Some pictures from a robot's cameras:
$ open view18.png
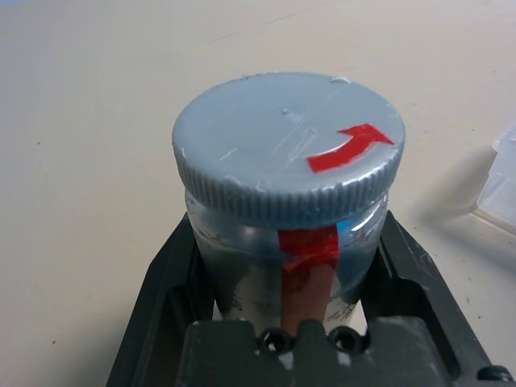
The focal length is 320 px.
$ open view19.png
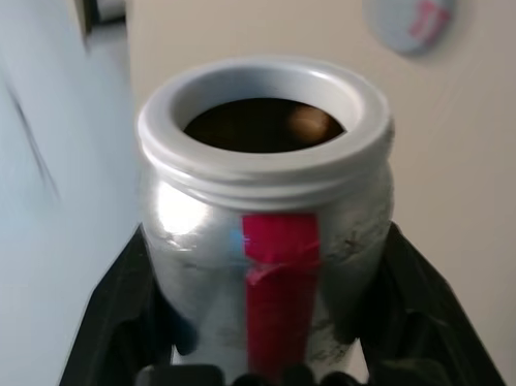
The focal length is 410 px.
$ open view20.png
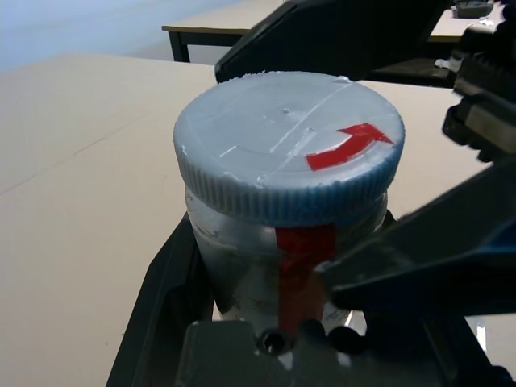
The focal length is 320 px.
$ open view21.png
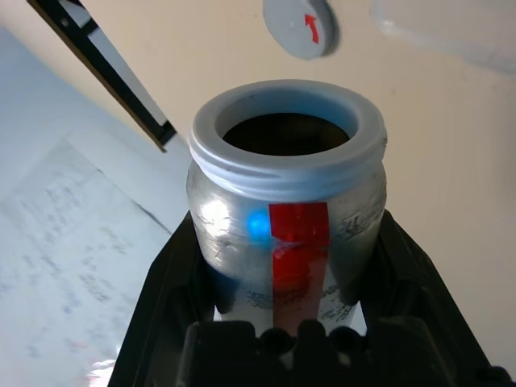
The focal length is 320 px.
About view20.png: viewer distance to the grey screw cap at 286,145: 6.6 cm.
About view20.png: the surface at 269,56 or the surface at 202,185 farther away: The surface at 269,56.
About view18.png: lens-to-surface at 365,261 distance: 8.0 cm.
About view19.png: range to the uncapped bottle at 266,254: 6.8 cm.
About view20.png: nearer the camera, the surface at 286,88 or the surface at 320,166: The surface at 320,166.
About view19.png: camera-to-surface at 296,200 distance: 6.8 cm.
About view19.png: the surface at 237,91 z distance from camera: 9.6 cm.
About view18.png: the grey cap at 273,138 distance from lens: 6.5 cm.
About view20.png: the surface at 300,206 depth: 6.0 cm.
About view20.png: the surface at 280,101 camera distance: 7.8 cm.
